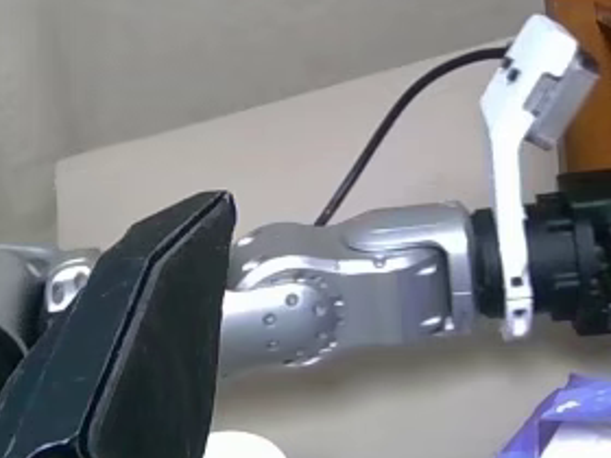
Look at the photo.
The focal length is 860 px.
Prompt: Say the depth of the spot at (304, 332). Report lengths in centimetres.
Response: Maybe 29.5 cm.

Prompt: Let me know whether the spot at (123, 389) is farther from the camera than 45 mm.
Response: Yes

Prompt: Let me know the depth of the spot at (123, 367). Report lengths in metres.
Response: I'd say 0.074 m.

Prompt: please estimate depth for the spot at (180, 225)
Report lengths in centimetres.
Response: Its depth is about 9.6 cm.

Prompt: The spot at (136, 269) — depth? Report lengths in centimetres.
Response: Close to 8.6 cm.

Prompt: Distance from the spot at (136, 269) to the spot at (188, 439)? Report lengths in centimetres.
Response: Around 1.7 cm, point to point.

